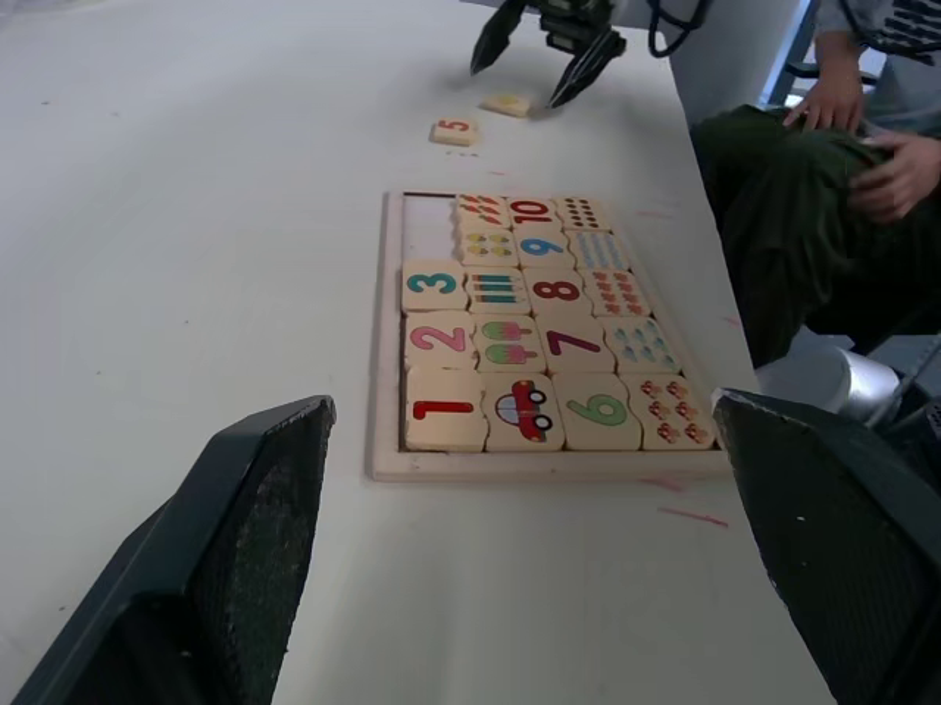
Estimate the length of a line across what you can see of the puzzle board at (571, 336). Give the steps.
Physical span ≈ 13.1 cm
Edges: (380, 336), (680, 336)
Apparent span = 680 - 380 = 300 px
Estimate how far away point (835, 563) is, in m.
0.07
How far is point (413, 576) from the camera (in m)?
0.16
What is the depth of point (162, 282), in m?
0.25
